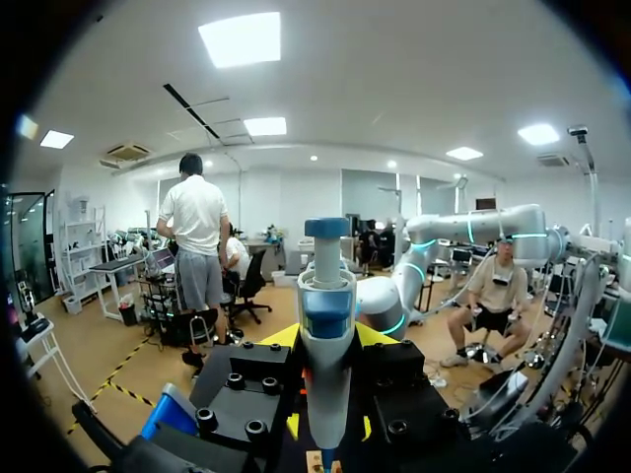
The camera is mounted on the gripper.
Prompt: Estimate depth: pixel (x=307, y=115). Reply in plain English.
Response: I'd estimate 2.43 m.

Prompt: How far into the scene is pixel (x=302, y=172), counting from the camera? Reply in plain English.
Response: Estimated at 5.12 m.

Prompt: Depth of pixel (x=254, y=307) from the viewer? Reply in plain English.
Response: Somewhere near 2.58 m.

Prompt: Say the depth of pixel (x=382, y=174). Reply in plain English.
Response: About 5.56 m from the camera.

Prompt: Please estimate how far pixel (x=369, y=84) lies from pixel (x=302, y=172). Reply in plain English.
Response: About 3.66 m apart.

Prompt: Need depth of pixel (x=376, y=227) from the camera. Reply in plain English.
Response: Looks like 5.05 m.

Prompt: Does pixel (x=369, y=84) lie beyond 0.7 m of the camera?
Response: yes

Prompt: What's the distance to pixel (x=216, y=96) from the camera position? Reply in plain English.
Response: I'd say 1.59 m.

